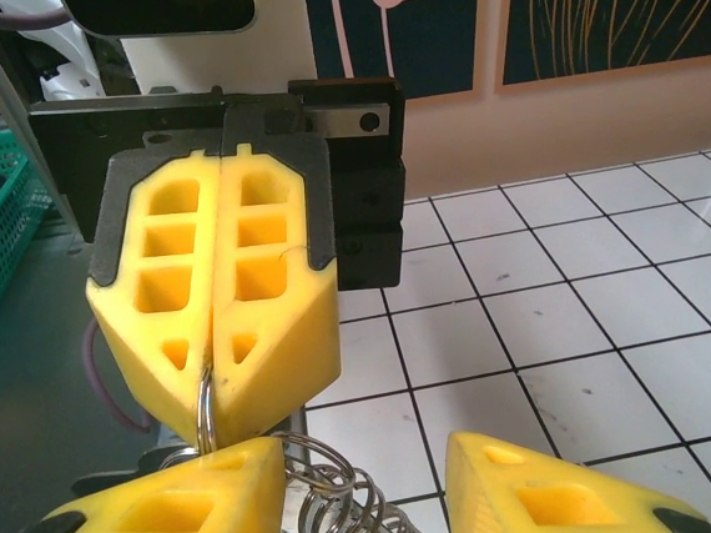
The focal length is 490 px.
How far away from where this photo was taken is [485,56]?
66.1 cm

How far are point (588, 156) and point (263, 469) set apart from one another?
31.81 inches

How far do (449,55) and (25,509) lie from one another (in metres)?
0.672

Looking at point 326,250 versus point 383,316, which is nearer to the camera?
point 326,250

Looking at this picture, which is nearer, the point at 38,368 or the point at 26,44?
the point at 26,44

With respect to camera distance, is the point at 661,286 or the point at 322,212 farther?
the point at 661,286

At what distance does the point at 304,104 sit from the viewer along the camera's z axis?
0.469ft

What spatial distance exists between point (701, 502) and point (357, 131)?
38.7cm

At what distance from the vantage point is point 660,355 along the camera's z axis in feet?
1.487

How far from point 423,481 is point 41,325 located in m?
0.470

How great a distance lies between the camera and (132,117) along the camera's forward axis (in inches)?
5.03

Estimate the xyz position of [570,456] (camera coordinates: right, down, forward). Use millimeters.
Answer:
(172, 151, 388)

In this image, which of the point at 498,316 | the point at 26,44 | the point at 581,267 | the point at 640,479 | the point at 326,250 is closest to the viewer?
the point at 326,250

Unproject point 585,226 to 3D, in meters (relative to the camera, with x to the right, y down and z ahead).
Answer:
(0.284, -0.049, 0.609)

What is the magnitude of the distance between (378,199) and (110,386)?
44.1 cm

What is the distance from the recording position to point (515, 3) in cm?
62.6

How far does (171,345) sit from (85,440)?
43.9 cm

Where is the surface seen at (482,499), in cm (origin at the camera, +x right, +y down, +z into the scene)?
(1.8, 3.2, 6.7)

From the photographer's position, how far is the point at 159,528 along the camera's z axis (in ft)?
0.233

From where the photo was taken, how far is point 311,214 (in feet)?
0.353

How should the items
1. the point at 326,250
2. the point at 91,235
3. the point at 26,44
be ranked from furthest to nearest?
the point at 26,44, the point at 91,235, the point at 326,250

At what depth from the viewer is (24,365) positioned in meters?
0.523

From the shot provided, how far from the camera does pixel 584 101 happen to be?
28.23 inches
